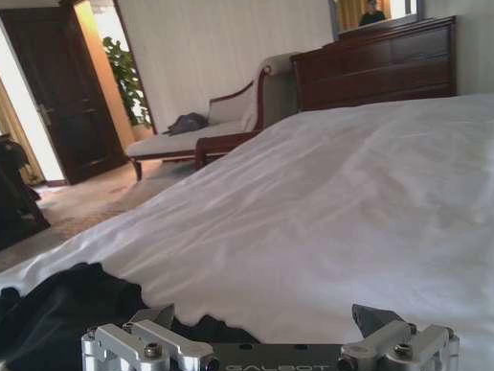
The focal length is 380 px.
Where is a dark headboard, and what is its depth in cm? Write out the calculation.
Pixel: (405, 61)
Opposite edges: (296, 74), (455, 56)
Apparent span = sqrt((455 - 296)**2 + (74 - 56)**2) = 160 px
True span ~ 110.3 cm
Distance = focal length * true span / apparent span = 380 * 110.3 / 160 = 262.0 cm
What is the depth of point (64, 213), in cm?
345.9
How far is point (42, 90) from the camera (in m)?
4.266
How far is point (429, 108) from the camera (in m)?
1.081
